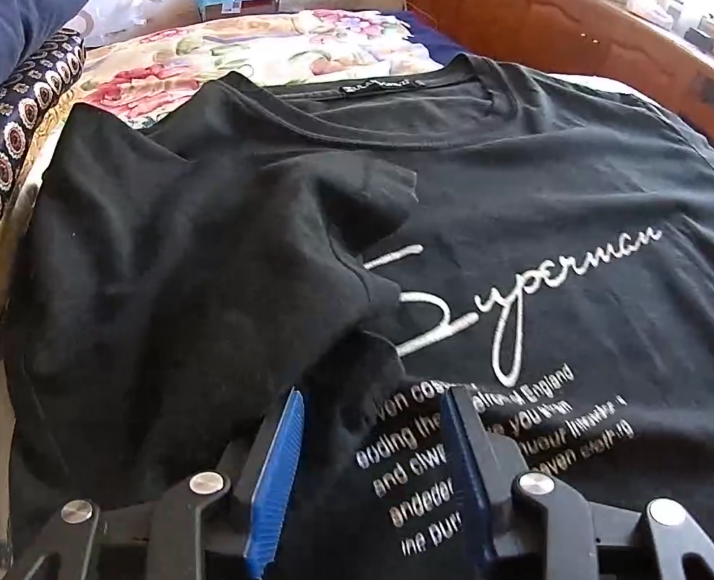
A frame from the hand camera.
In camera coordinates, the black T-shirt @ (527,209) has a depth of 19.8 cm.
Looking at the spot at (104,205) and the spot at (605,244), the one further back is the spot at (605,244).
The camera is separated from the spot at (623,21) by 99.6 cm.
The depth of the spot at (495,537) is 6.2 cm.
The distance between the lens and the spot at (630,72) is 105.1 cm.
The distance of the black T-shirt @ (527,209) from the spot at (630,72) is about 129.0 cm.
